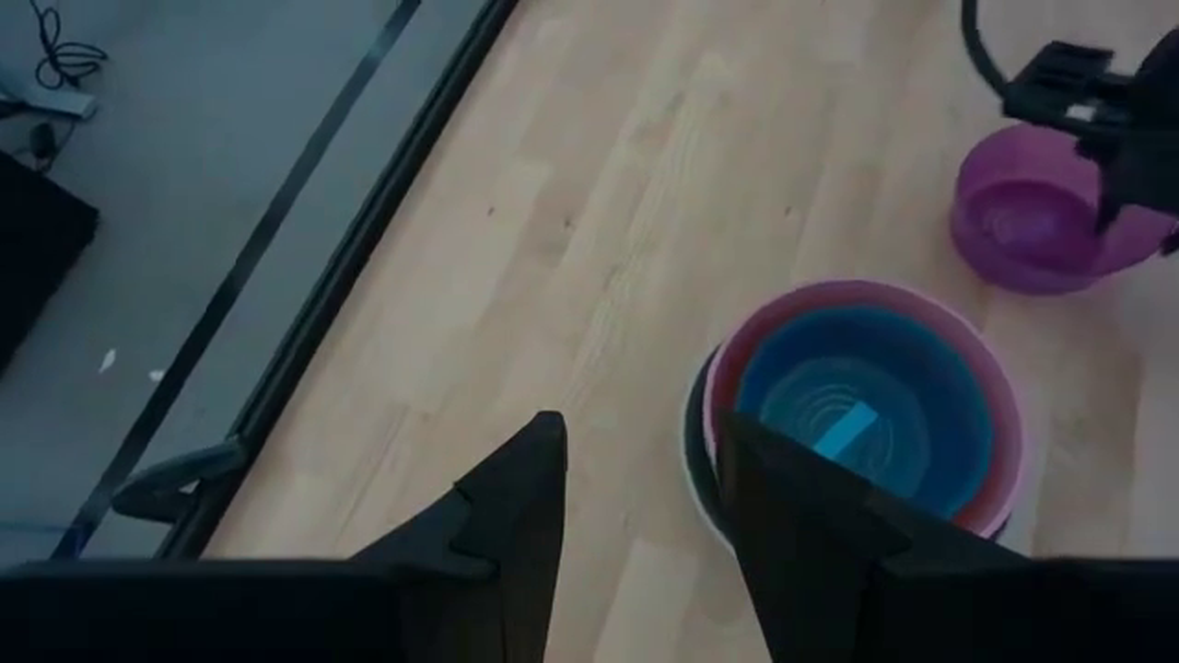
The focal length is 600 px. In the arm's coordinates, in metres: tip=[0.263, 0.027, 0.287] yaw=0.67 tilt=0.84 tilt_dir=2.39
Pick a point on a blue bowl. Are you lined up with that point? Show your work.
Blue bowl: at (857, 415)
Going straight down, the gripper lands at: (695, 584)
Offset right in the picture ≈ 0.100 m
Offset up in the picture ≈ 0.083 m
Picture right, in the arm's axes = (cos(yaw), sin(yaw)) = (cos(0.67), sin(0.67)) = (0.784, 0.621)
Picture up, in the arm's axes = (-sin(yaw), cos(yaw)) = (-0.621, 0.784)
Move = offset right × picture right + offset up × picture up = 0.100 × (0.784, 0.621) + 0.083 × (-0.621, 0.784) = (0.027, 0.127) m
Target = tip + move = (0.263, 0.027) + (0.027, 0.127) = (0.290, 0.154) m
Distance to move = √(0.027² + 0.127²) = 0.130 m
Lined up (within 0.02 m)? 0.130 ≥ 0.02, so no
